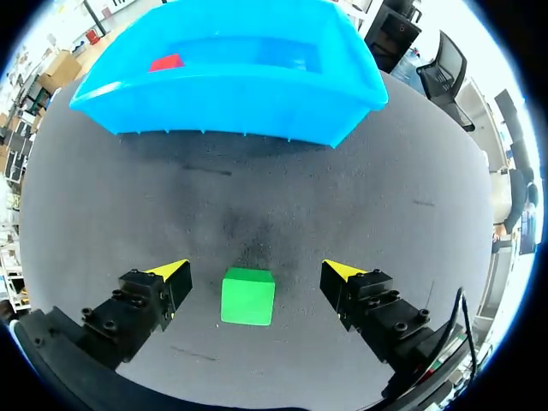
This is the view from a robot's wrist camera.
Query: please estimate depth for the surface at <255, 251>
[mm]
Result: 118 millimetres
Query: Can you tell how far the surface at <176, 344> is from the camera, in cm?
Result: 10.3 centimetres
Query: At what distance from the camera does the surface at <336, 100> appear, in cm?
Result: 7.7 centimetres
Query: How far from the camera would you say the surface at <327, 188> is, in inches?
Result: 5.0 inches
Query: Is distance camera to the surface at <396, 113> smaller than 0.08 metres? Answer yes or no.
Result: No
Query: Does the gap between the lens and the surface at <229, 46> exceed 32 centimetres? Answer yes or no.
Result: No
